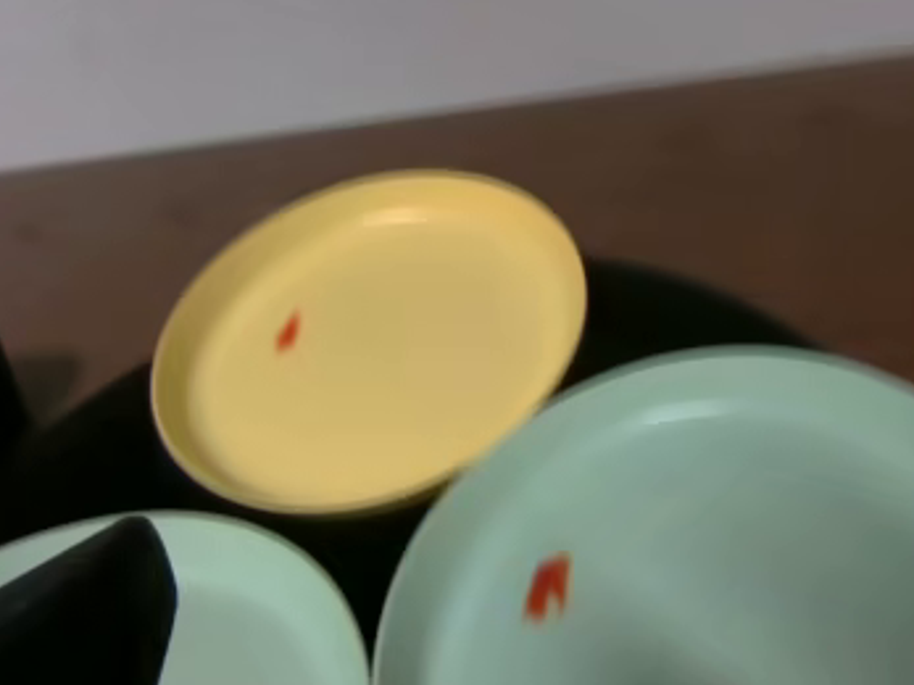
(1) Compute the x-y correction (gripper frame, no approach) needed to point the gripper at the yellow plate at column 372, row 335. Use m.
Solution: left 0.087 m and down 0.114 m
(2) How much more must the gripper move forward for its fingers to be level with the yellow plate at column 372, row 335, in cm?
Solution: 25.5 cm
